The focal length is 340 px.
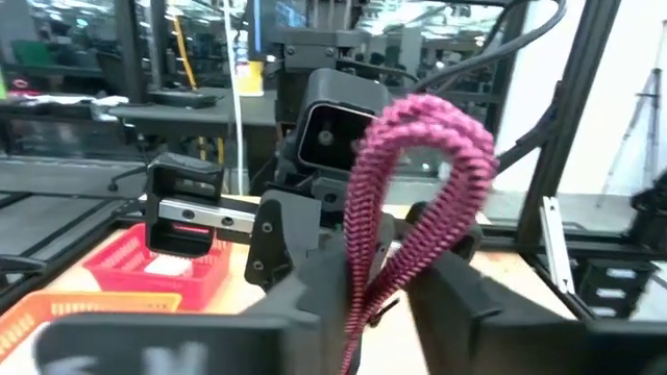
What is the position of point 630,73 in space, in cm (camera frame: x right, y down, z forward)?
(252.1, -101.0, 286.4)

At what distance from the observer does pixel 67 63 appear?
293.3 centimetres

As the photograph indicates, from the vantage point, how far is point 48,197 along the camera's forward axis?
2557 millimetres

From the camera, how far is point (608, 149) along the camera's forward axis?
309.8 cm

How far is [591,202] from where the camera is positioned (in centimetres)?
313.7

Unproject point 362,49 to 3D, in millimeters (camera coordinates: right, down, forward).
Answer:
(18, -101, 240)

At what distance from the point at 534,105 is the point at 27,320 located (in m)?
3.389

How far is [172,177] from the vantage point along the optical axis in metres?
0.171

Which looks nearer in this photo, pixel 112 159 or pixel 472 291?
pixel 472 291

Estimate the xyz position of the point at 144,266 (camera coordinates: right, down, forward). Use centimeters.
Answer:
(-28.1, 11.0, 49.0)

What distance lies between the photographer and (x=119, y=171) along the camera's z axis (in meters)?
3.136

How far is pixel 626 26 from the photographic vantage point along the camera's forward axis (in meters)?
2.761

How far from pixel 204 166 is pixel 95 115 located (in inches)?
76.98

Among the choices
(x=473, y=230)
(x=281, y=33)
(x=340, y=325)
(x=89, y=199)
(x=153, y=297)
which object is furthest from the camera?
(x=89, y=199)

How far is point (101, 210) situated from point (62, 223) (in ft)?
0.833

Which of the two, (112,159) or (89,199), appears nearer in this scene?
(89,199)

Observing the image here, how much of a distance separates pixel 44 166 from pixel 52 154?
0.222 meters

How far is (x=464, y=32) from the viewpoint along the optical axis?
314.1 cm

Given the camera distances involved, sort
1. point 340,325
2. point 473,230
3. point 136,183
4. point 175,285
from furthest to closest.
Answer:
point 136,183 → point 175,285 → point 473,230 → point 340,325

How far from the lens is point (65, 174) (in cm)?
297.5

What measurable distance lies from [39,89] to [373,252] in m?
2.855

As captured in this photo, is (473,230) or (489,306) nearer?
(489,306)

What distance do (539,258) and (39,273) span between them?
75.5 centimetres
